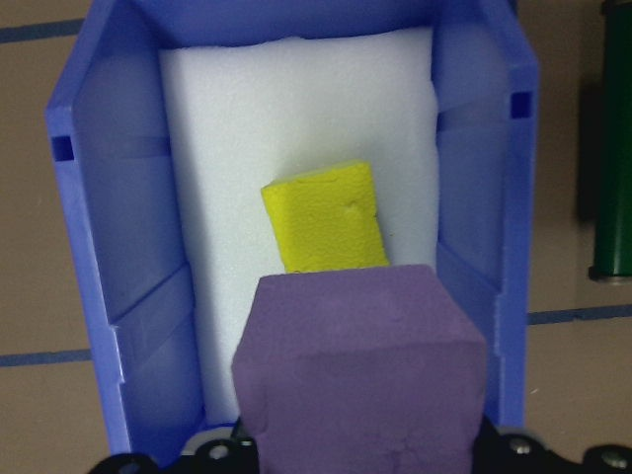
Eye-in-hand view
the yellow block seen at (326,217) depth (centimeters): 24.4
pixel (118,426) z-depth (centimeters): 22.4
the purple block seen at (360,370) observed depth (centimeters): 10.6
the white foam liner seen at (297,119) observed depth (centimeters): 29.4
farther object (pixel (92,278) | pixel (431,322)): pixel (92,278)
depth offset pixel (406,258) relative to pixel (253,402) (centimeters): 20.4
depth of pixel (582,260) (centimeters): 33.9
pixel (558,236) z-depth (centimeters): 33.6
